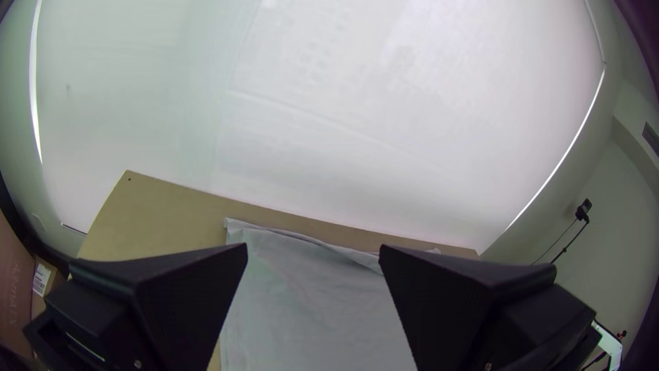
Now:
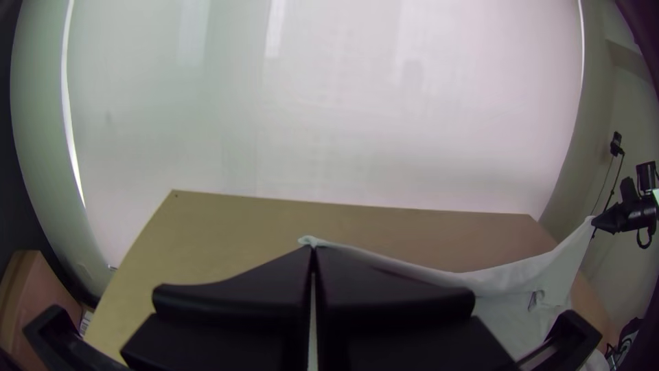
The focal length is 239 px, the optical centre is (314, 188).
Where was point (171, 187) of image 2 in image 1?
[126, 168]
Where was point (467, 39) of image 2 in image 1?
[474, 82]
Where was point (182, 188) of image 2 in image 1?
[137, 171]
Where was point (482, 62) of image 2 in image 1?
[479, 109]
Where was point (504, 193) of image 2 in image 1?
[457, 227]
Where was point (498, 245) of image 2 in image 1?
hidden
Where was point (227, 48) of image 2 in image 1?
[203, 33]
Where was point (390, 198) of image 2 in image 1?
[341, 214]
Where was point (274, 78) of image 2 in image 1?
[248, 78]
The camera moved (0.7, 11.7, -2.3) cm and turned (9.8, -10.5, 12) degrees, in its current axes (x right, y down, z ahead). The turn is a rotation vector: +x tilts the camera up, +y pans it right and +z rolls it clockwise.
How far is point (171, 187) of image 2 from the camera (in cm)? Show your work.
Same point in image 1: (126, 168)
Lens distortion: too large to triangulate
Depth ≈ 51.7 cm
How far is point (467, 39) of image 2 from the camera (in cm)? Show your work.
Same point in image 1: (474, 82)
Lens distortion: too large to triangulate
Depth ≈ 40.5 cm
